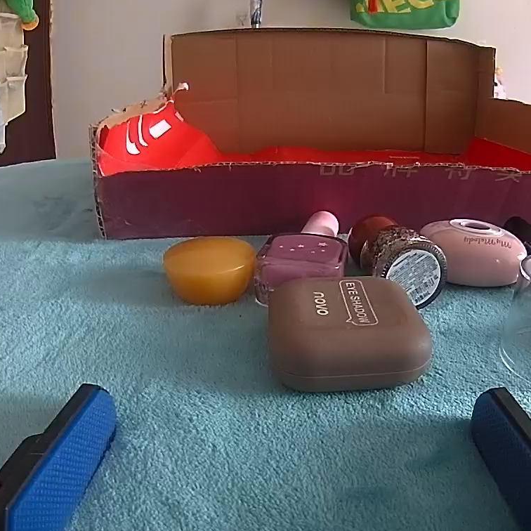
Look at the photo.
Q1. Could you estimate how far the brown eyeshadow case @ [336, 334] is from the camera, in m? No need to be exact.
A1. 0.12 metres.

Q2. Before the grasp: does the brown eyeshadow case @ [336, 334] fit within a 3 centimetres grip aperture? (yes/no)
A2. no

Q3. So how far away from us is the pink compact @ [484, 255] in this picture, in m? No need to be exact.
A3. I'd estimate 0.17 metres.

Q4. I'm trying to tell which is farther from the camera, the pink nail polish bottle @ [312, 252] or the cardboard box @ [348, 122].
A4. Probably the cardboard box.

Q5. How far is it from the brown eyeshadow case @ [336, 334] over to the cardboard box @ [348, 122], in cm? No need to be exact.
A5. About 39 centimetres apart.

